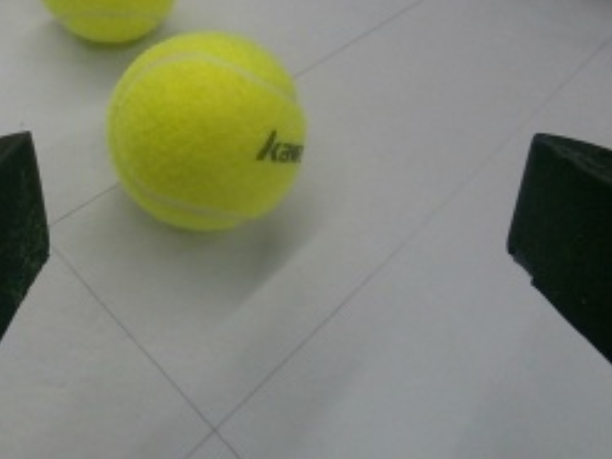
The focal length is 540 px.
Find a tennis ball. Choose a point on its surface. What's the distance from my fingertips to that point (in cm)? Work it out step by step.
Where the fingertips would meet: at (267, 181), depth ~ 10.8 cm
Tennis ball: at (206, 119), depth ~ 15.1 cm
Forward = object depth - fingertip depth = 15.1 - 10.8 = 4.3 cm
Right of the fingertips ~ -1.5 cm
Down from the fingertips ~ -1.9 cm
Distance = sqrt(forward**2 + right**2 + down**2) = sqrt(4.3**2 + (-1.5)**2 + (-1.9)**2) = 4.9 cm
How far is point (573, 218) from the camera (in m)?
0.082
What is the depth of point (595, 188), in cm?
7.8
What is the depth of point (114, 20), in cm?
23.1
